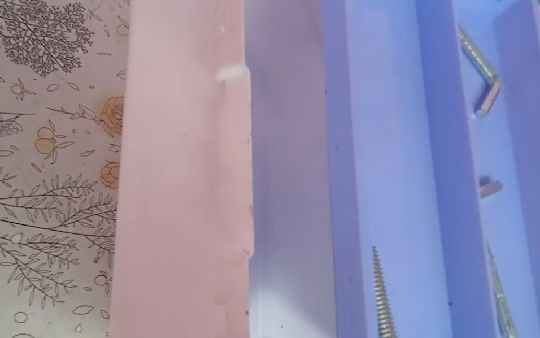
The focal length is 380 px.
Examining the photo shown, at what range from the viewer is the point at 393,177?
0.566 feet

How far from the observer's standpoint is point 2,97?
0.24 m

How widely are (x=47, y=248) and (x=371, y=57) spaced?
20.8 cm

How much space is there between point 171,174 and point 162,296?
3.5 cm

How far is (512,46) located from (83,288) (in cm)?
28.4

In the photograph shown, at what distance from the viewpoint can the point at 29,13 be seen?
0.850ft

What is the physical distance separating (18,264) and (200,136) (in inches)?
6.73

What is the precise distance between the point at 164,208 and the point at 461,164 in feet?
0.43

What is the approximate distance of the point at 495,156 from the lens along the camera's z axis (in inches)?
8.17

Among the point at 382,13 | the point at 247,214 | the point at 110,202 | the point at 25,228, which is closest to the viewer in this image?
the point at 247,214

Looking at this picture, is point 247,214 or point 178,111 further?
point 178,111

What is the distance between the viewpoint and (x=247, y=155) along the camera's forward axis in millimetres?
104

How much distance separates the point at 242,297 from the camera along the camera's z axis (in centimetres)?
9.2

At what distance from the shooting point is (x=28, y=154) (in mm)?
233

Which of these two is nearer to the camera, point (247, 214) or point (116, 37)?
point (247, 214)

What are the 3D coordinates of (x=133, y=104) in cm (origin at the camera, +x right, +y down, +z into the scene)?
(-4.8, -2.0, 13.6)

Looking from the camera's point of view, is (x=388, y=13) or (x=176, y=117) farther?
(x=388, y=13)

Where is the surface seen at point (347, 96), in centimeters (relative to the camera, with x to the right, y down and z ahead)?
(2.8, -2.4, 14.4)

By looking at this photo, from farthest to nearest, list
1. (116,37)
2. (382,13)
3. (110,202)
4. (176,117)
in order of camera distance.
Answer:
(116,37) → (110,202) → (382,13) → (176,117)

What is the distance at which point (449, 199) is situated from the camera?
0.572 feet

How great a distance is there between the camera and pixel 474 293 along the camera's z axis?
0.16 meters

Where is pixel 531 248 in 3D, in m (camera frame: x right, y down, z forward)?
(0.136, 0.040, 0.196)
